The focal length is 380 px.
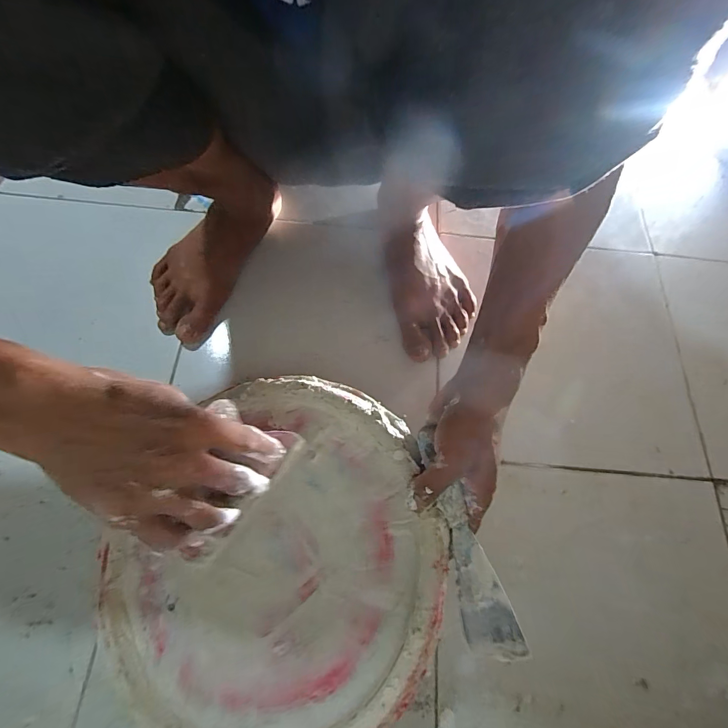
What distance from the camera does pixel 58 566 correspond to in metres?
0.36

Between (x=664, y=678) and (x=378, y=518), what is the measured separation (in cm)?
30.0

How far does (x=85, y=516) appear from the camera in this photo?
1.232 feet

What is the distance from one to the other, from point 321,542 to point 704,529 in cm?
40.3

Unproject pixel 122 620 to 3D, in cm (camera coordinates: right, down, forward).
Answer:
(-20.9, 22.1, 32.5)

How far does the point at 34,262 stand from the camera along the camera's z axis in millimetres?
507

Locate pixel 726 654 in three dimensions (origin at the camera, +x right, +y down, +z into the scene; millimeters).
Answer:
(344, 275, 357)

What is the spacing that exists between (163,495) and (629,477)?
1.502 feet

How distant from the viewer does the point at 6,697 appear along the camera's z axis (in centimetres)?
31.8

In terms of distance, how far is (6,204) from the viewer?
1.671 feet

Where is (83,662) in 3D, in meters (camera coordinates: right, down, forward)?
(-0.246, 0.261, 0.330)

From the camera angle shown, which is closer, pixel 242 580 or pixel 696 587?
pixel 242 580

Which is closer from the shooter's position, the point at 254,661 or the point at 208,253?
the point at 254,661

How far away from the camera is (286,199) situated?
20.53 inches

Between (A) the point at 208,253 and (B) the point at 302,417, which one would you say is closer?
(B) the point at 302,417

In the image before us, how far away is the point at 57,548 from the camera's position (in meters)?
0.36

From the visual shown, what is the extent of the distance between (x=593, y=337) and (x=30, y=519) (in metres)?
0.65

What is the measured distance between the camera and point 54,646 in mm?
331

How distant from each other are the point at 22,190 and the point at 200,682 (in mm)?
633

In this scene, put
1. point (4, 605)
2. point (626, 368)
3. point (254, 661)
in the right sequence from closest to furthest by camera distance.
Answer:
point (254, 661) < point (4, 605) < point (626, 368)

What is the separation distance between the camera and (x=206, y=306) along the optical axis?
44.3 centimetres

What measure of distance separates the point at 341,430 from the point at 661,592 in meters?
0.36

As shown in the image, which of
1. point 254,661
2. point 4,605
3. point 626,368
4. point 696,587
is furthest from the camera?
point 626,368
